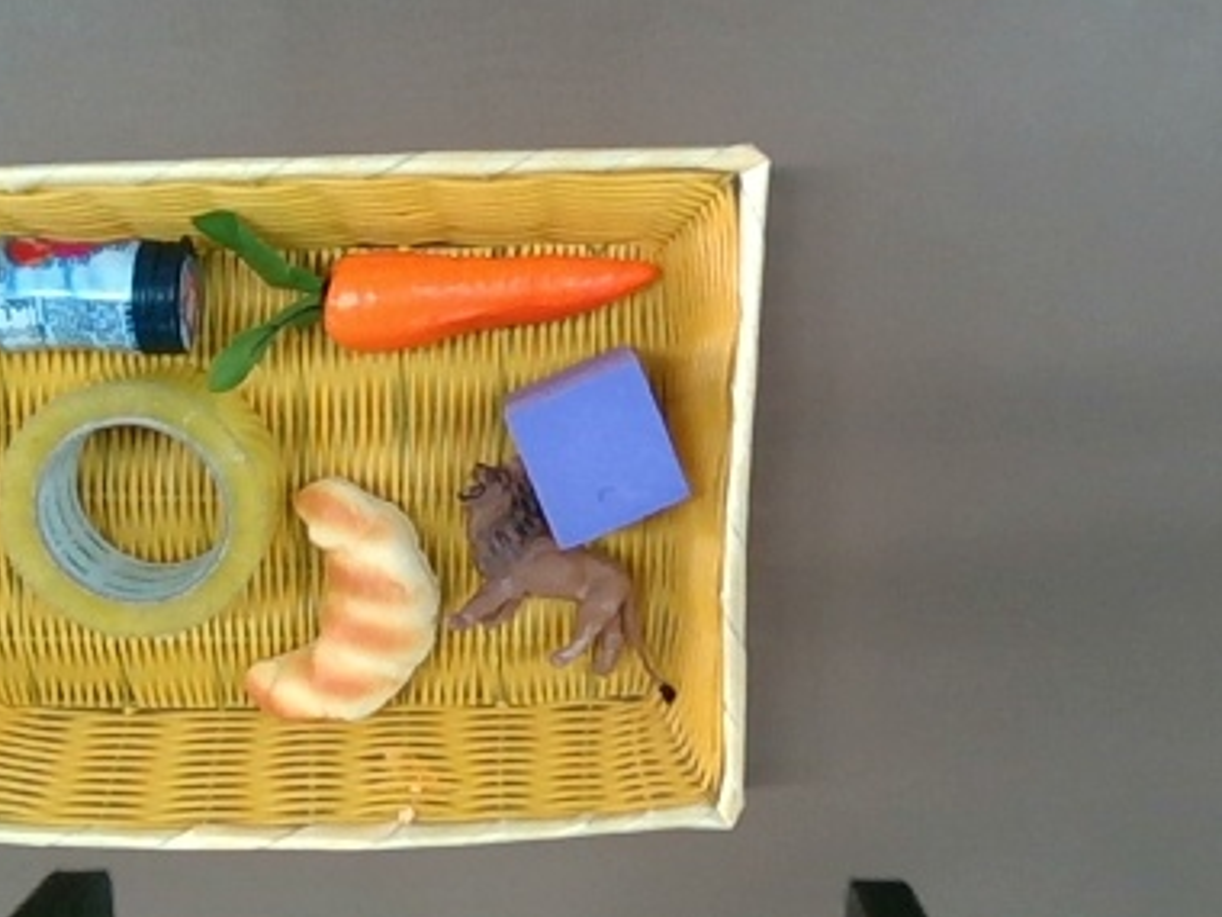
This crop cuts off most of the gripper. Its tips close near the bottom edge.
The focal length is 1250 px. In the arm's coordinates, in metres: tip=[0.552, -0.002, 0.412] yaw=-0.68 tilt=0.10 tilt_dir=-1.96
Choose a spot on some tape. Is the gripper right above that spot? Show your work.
Tape: at (104, 587)
Going straight down, the gripper lands at: (512, 416)
Error right in the picture ≈ -0.176 m
Error up in the picture ≈ -0.074 m
Picture right, in the arm's axes = (cos(yaw), sin(yaw)) = (cos(-0.68), sin(-0.68)) = (0.778, -0.629)
Picture up, in the arm's axes = (-sin(yaw), cos(yaw)) = (0.629, 0.778)
Move = error right × picture right + error up × picture up = -0.176 × (0.778, -0.629) + (-0.074) × (0.629, 0.778) = (-0.183, 0.053) m
Target = tip + move = (0.552, -0.002) + (-0.183, 0.053) = (0.369, 0.051) m
Distance to move = √((-0.183)² + 0.053²) = 0.191 m
Lined up (within 0.02 m)? 0.191 ≥ 0.02, so no
